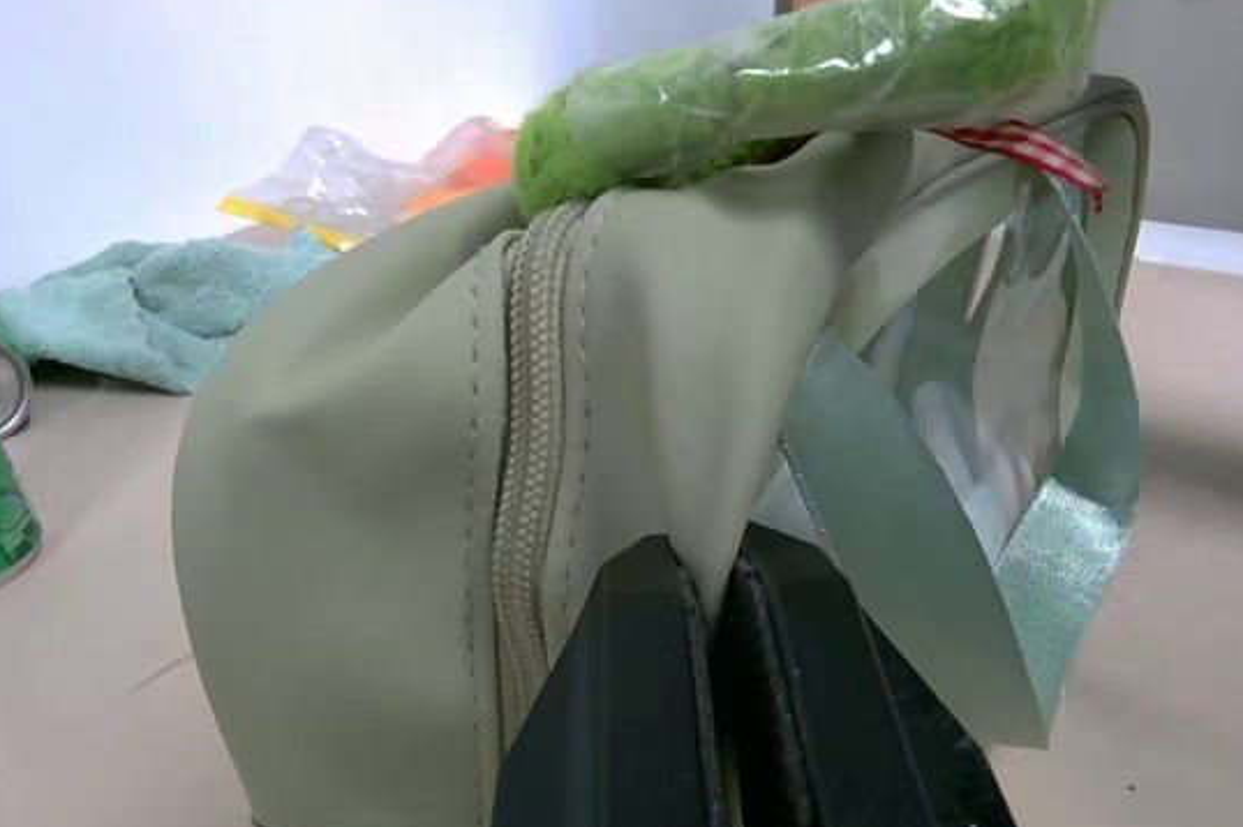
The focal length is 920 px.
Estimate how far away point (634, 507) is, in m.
0.103
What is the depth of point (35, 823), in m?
0.230
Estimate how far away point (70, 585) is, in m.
0.317
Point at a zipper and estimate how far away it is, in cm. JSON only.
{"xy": [532, 463], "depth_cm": 10.7}
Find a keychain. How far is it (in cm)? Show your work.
Location: (805, 72)
Edge pixels: (521, 130), (1108, 4)
Size in the image = √((1108 − 521)² + (130 − 4)²) = 600 px
Real size ≈ 6.8 cm
Distance from the camera = focal length × real size / size in the image = 920 × 6.8 / 600 = 10.4 cm
